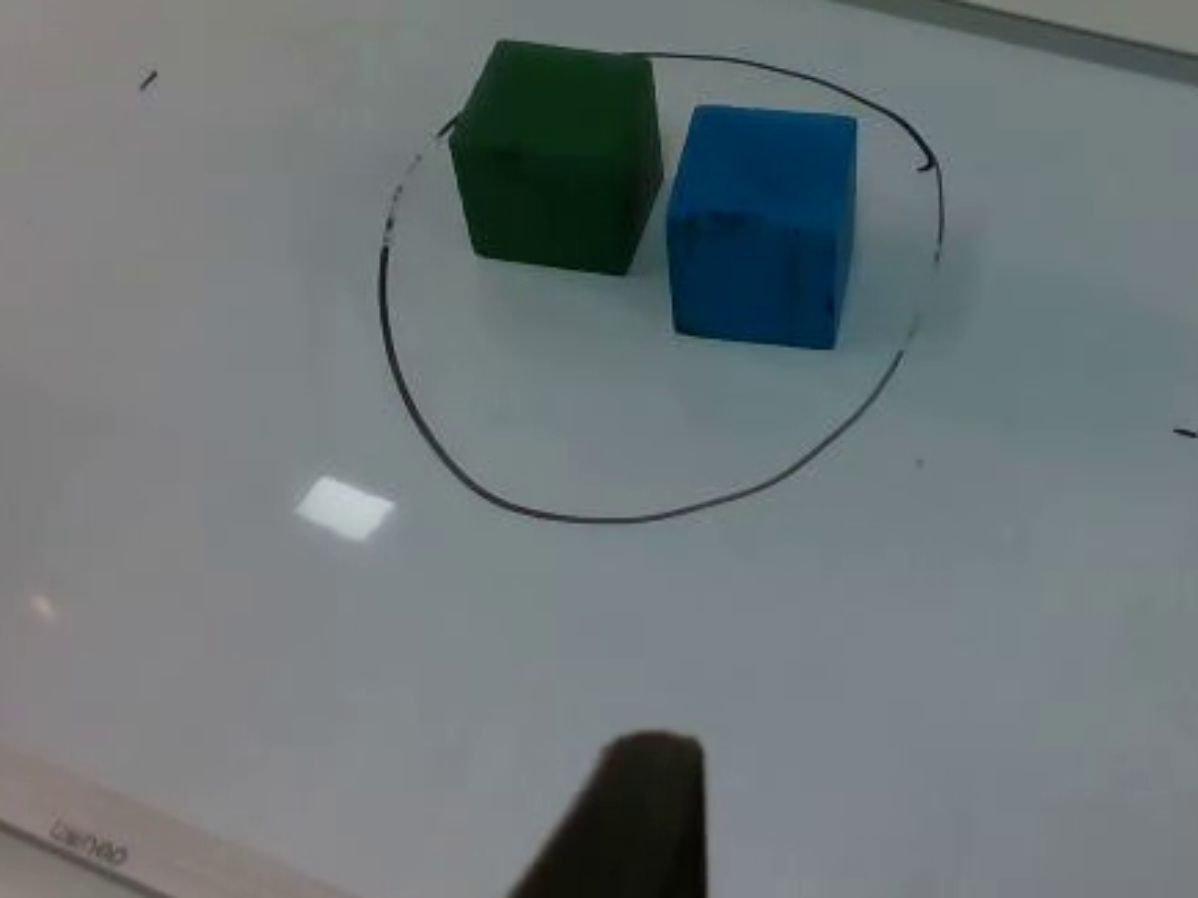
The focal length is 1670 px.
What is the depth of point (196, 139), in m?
0.574
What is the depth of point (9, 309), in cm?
52.3
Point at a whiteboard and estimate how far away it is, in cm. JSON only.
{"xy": [1047, 679], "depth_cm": 42.7}
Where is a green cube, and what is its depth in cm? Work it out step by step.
Pixel: (560, 128)
Edge pixels: (542, 262), (570, 49)
Size in the image = √((570 - 542)² + (262 - 49)²) = 215 px
Actual size ≈ 6.6 cm
Distance from the camera = focal length × actual size / size in the image = 1670 × 6.6 / 215 = 51.3 cm
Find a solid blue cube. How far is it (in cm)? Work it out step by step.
Pixel: (761, 210)
Edge pixels: (751, 340), (769, 112)
Size in the image = √((769 - 751)² + (340 - 112)²) = 229 px
Actual size ≈ 6.7 cm
Distance from the camera = focal length × actual size / size in the image = 1670 × 6.7 / 229 = 48.9 cm
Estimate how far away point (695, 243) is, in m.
0.475
